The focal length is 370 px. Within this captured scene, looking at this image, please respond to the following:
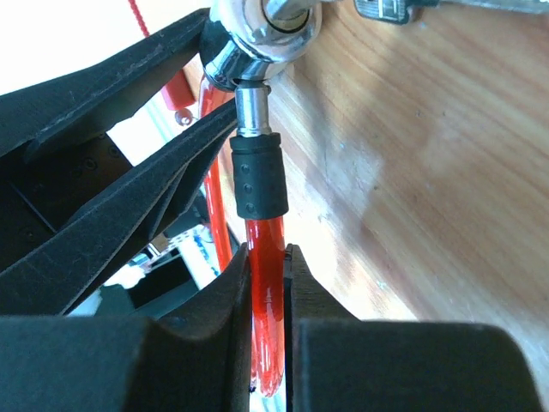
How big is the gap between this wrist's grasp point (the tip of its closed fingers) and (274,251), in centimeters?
2.7

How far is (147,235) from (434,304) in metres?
0.11

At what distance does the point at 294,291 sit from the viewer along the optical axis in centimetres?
9.4

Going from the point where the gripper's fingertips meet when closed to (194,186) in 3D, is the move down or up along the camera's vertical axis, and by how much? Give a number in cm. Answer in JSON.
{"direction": "up", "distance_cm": 2.7}

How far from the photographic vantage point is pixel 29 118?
0.11m

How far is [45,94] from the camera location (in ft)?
0.37

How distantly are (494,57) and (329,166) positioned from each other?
7.5 centimetres

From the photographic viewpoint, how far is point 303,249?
207 millimetres

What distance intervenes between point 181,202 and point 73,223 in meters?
0.06

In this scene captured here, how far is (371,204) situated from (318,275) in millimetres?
98

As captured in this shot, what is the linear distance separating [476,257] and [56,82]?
0.414ft

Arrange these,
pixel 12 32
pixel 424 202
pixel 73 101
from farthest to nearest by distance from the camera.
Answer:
1. pixel 12 32
2. pixel 73 101
3. pixel 424 202

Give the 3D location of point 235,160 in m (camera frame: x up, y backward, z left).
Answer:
(0.014, -0.113, 0.012)

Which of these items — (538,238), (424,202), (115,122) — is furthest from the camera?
(115,122)

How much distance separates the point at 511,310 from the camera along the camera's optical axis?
8.2 cm

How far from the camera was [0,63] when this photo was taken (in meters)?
0.56

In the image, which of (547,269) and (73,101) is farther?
(73,101)

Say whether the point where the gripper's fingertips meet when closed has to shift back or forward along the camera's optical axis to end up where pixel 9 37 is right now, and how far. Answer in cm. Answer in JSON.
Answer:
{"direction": "forward", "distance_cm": 39.1}

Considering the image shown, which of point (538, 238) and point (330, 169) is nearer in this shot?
point (538, 238)

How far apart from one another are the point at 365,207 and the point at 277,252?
3.3 cm

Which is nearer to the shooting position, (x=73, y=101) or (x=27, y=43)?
(x=73, y=101)

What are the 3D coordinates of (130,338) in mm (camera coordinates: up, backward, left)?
(-12, -35, 13)

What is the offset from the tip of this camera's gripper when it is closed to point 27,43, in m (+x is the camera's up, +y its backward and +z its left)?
(0.261, -0.408, 0.368)

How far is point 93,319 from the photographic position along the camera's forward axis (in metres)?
0.04

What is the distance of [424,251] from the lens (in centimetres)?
10.3

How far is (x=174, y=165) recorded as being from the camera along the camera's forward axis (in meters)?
0.12

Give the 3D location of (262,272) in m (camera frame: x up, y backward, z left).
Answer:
(-0.022, -0.124, 0.004)
